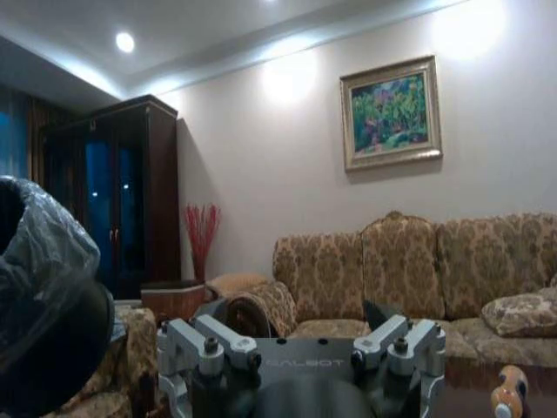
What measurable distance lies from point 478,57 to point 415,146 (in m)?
0.710

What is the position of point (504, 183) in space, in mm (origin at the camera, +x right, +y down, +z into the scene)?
(1743, -185, 2178)

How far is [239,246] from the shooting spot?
9.342 ft

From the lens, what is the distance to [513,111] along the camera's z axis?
2.181 meters

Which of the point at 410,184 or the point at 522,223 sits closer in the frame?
the point at 522,223

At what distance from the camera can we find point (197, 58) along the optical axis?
3.112 meters

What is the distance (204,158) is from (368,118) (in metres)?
1.695

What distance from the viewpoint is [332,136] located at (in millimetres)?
2620

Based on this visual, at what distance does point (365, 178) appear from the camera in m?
2.509

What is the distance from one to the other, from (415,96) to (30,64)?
352.0cm

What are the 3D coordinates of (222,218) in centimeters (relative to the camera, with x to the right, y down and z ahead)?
(-60.3, 2.5, 292.7)

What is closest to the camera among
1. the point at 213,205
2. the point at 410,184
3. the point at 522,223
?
the point at 522,223

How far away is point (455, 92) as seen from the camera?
231.5cm

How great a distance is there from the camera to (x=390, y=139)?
245.8cm

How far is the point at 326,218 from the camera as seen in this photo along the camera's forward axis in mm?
2596

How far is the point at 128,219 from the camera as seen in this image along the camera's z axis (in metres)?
2.792

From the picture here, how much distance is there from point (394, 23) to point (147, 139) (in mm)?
2431

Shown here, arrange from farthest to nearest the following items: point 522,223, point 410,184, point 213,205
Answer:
point 213,205, point 410,184, point 522,223

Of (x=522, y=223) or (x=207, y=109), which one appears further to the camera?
(x=207, y=109)

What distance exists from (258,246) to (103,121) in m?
1.922

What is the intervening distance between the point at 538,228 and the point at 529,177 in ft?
1.509

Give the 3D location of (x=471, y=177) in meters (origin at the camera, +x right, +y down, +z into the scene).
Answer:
(1.533, -0.227, 2.251)

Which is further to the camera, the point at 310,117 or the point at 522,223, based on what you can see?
the point at 310,117
